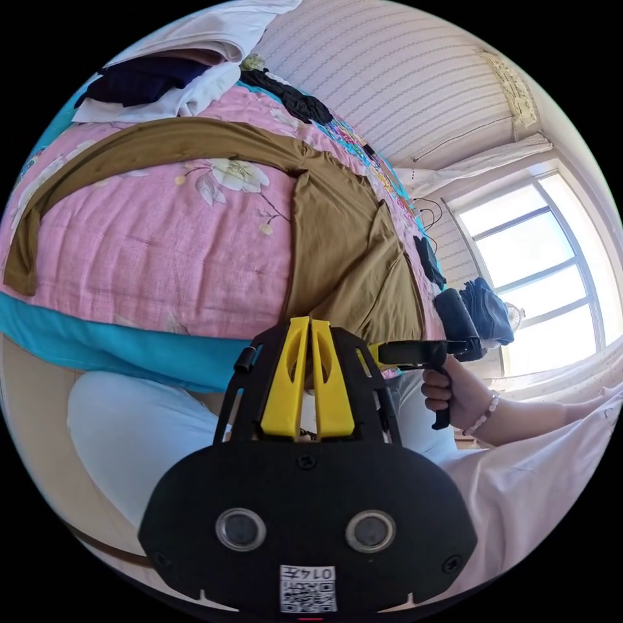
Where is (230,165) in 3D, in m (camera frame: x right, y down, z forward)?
(-0.119, -0.219, 0.190)

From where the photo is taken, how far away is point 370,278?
33.3 centimetres

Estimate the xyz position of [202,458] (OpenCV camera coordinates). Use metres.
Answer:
(-0.036, 0.046, 0.042)

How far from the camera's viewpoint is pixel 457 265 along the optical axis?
1474mm

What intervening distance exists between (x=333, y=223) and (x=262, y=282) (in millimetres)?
206

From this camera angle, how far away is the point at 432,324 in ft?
2.013

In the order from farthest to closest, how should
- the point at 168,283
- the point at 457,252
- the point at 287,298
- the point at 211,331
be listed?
the point at 457,252, the point at 287,298, the point at 211,331, the point at 168,283

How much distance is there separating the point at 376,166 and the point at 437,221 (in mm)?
1226

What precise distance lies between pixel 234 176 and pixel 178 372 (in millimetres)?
259

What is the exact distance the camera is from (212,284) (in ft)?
0.532

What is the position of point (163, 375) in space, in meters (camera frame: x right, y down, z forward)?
(-0.162, 0.062, 0.152)

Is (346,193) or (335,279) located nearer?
(335,279)

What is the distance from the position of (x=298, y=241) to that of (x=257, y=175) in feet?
0.427

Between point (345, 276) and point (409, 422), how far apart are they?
399 millimetres

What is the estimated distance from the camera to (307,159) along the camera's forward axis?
34.5 centimetres

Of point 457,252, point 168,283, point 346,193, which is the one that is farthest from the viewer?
point 457,252

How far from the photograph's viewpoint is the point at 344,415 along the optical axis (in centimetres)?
6.4

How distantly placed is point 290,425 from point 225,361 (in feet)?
0.489

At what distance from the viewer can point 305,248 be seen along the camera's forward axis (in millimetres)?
242

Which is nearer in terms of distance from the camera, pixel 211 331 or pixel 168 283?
pixel 168 283

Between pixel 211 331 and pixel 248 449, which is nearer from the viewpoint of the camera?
pixel 248 449

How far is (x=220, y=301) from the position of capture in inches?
6.58

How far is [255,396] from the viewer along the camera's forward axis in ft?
0.228
